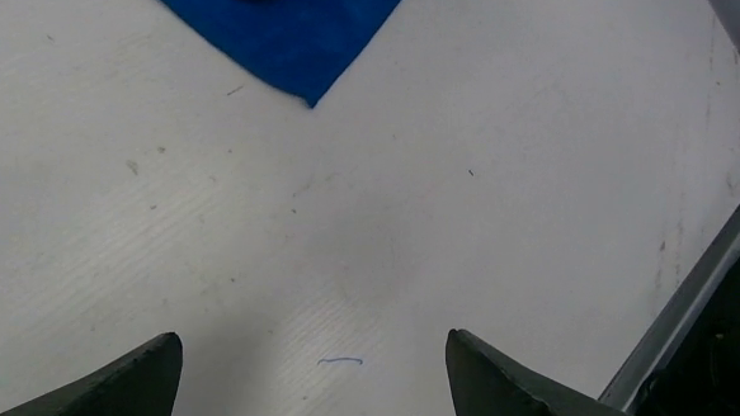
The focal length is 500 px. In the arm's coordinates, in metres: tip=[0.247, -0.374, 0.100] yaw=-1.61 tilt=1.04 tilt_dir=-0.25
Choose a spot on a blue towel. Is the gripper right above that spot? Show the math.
Blue towel: pixel (292, 14)
Going straight down, the gripper lands at: (256, 339)
Gap right in the picture ≈ 0.012 m
Gap up in the picture ≈ 0.166 m
Picture right, in the arm's axes = (cos(yaw), sin(yaw)) = (cos(-1.61), sin(-1.61)) = (-0.039, -0.999)
Picture up, in the arm's axes = (-sin(yaw), cos(yaw)) = (0.999, -0.039)
Move = gap right · picture right + gap up · picture up = 0.012 · (-0.039, -0.999) + 0.166 · (0.999, -0.039) = (0.165, -0.018) m
Goal = tip + move = (0.247, -0.374) + (0.165, -0.018) = (0.412, -0.392) m
Distance to move = √(0.165² + (-0.018)²) = 0.166 m
Lined up (within 0.02 m)? 0.166 ≥ 0.02, so no
